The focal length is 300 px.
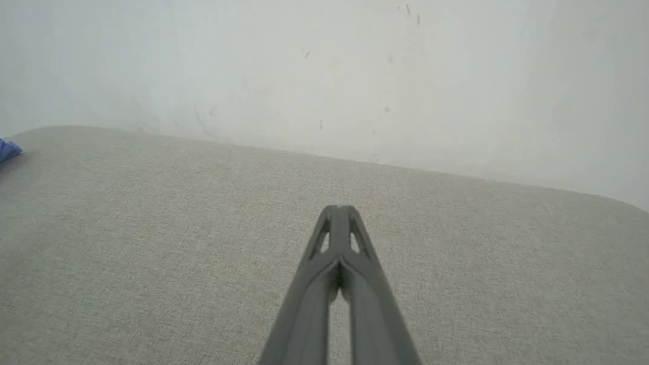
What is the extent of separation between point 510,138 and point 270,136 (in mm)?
468

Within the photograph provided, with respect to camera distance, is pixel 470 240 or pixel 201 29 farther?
pixel 201 29

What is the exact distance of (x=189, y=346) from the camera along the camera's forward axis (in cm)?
21.7

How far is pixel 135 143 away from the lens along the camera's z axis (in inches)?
18.85

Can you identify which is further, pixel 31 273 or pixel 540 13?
pixel 540 13

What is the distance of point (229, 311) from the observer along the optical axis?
0.237 meters

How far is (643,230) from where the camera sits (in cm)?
35.8

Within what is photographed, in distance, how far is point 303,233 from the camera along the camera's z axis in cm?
30.6

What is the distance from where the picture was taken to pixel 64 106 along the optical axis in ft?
2.278

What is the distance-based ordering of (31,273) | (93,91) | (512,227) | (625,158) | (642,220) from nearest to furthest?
(31,273), (512,227), (642,220), (625,158), (93,91)

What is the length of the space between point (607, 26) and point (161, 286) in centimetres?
65.3

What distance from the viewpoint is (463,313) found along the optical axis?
24.2 centimetres

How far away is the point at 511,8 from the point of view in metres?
0.410

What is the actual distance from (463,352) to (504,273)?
10.1 centimetres

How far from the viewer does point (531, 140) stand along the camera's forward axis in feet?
1.709

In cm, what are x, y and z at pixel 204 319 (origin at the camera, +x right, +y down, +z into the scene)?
(-9.0, 10.4, 23.1)

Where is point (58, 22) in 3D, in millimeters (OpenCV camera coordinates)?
(-518, -311, 573)

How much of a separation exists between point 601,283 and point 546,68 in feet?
1.123

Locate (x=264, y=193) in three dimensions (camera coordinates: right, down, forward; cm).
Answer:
(-7.2, 1.3, 36.5)

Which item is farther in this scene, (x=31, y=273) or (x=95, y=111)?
(x=95, y=111)

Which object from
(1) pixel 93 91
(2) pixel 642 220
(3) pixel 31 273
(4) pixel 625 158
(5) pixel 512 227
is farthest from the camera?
(1) pixel 93 91

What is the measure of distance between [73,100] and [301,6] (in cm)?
57.6

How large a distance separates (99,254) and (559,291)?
1.401 ft
